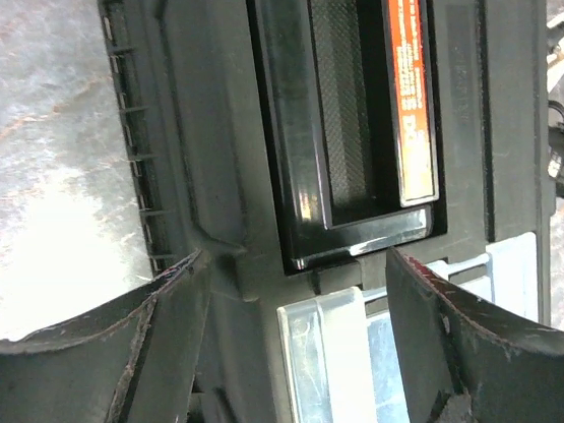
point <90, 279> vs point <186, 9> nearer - Point <186, 9>.
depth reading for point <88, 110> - 12.1 inches.
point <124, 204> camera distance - 12.7 inches.
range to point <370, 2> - 6.1 inches.
